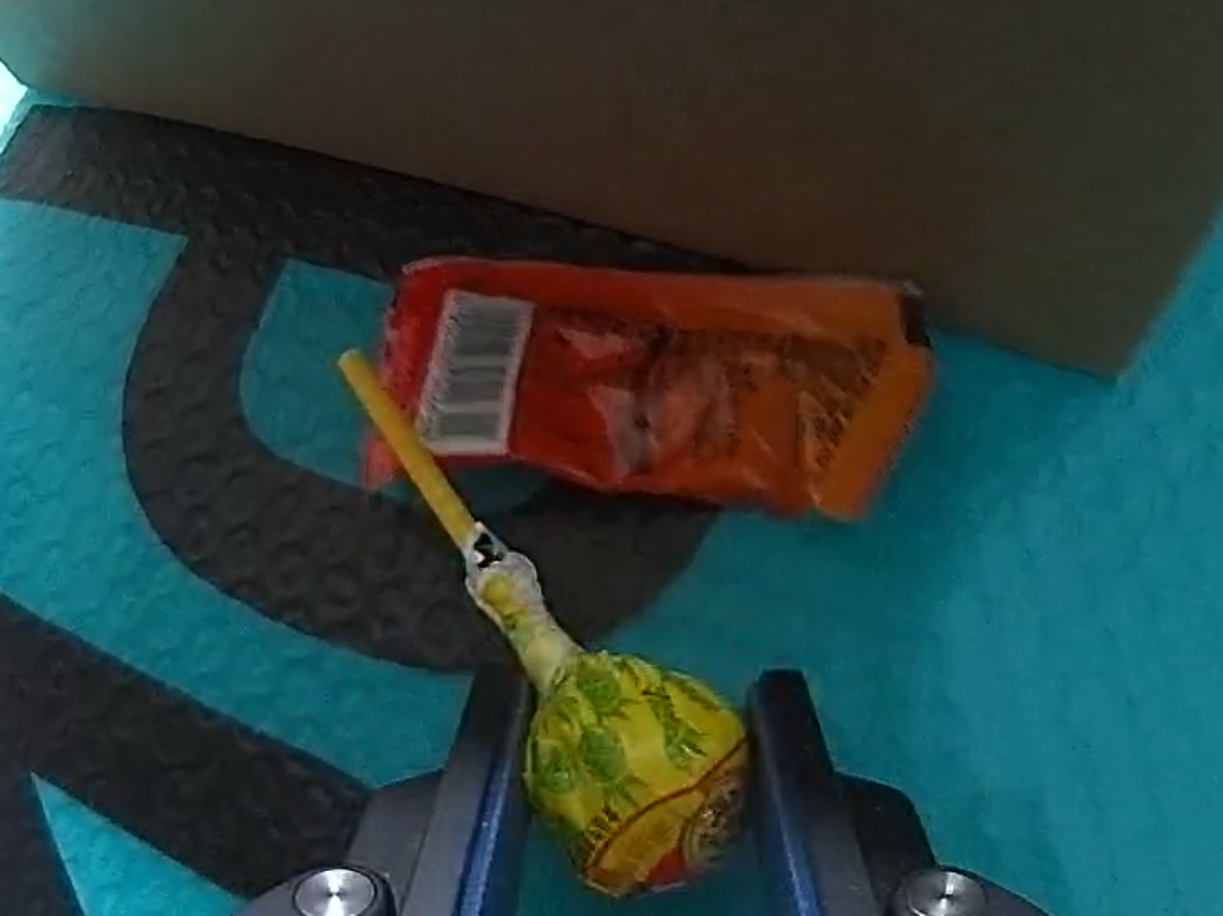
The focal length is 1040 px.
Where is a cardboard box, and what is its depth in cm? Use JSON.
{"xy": [982, 61], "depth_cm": 8.7}
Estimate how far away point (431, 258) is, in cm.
15.6
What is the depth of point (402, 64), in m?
0.125
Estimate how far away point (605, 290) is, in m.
0.147
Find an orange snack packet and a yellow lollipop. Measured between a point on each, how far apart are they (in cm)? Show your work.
Orange snack packet: at (778, 394), depth ≈ 13.5 cm
Yellow lollipop: at (629, 749), depth ≈ 10.2 cm
Offset across the image ≈ 4.2 cm
Depth offset = 13.5 - 10.2 = 3.3 cm
Distance = √(offset across the image² + depth offset²) = √(4.2² + 3.3²) = 5.3 cm
